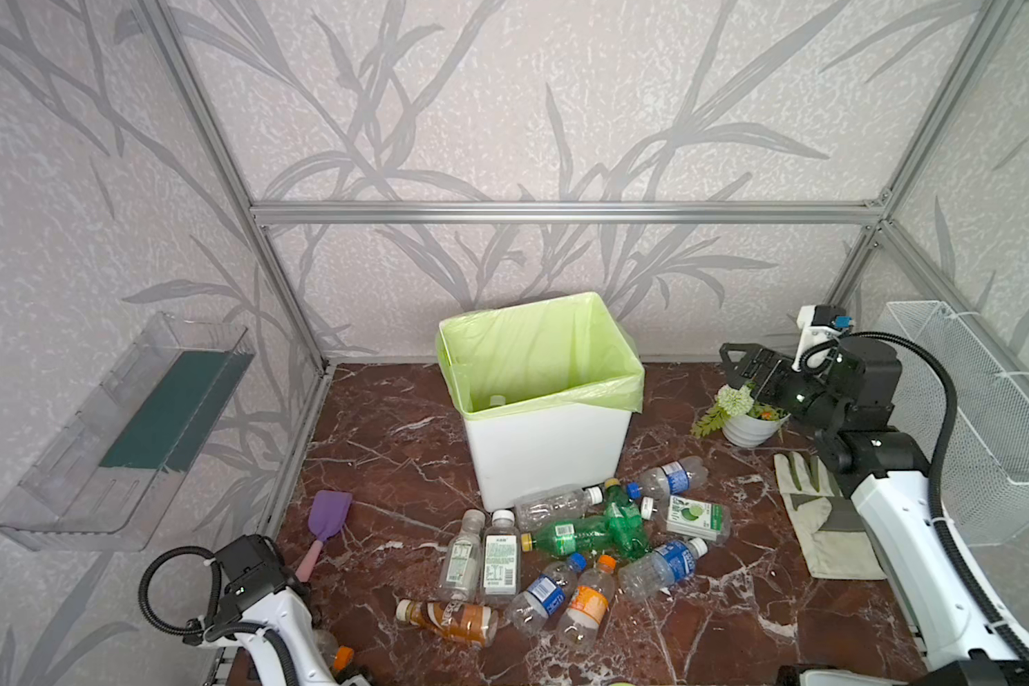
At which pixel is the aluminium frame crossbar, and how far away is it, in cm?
(831, 212), 97.6 cm
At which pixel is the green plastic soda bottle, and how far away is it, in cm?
(564, 536), 88.8 cm
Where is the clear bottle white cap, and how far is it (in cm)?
(543, 507), 93.3 cm
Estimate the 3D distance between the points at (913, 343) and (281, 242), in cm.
109.3
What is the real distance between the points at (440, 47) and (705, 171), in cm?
50.0
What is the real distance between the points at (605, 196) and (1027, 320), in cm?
68.0
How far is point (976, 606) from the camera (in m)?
0.422
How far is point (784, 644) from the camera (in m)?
0.830
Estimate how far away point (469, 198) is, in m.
0.973
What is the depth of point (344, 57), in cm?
79.4
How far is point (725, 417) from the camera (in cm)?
97.9
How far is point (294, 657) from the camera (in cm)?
47.6
